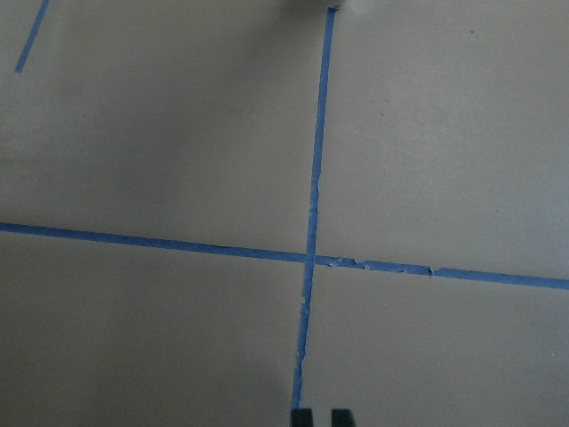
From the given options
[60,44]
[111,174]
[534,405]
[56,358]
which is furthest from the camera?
[60,44]

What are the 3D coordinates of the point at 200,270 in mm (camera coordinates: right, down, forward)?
(-91, 63, 440)

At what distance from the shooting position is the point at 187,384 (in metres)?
0.403

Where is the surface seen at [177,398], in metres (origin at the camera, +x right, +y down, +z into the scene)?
(-0.105, 0.181, 0.399)

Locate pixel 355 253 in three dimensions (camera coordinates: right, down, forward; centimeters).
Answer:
(7.5, 4.5, 44.2)

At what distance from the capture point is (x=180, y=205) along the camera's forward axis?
465 mm

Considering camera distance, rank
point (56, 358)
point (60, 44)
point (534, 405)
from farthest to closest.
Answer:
point (60, 44) > point (56, 358) > point (534, 405)

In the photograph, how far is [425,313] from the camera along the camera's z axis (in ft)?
1.376

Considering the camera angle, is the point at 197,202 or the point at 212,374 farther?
the point at 197,202

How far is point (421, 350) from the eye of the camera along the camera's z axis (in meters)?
0.408

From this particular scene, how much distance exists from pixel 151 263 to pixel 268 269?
12.7 cm

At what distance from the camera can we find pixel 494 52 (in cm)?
52.5

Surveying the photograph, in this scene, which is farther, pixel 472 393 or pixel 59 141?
pixel 59 141

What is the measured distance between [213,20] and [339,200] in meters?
0.306

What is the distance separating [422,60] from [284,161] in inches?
8.89

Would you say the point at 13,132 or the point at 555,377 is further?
the point at 13,132

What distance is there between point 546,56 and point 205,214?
47.1cm

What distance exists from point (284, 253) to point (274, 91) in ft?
0.684

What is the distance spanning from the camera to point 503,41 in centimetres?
53.0

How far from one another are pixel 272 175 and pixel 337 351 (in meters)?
0.204

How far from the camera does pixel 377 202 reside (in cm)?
46.1

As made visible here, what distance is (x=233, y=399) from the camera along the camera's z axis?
0.397 metres

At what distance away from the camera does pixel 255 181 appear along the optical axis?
1.551 ft
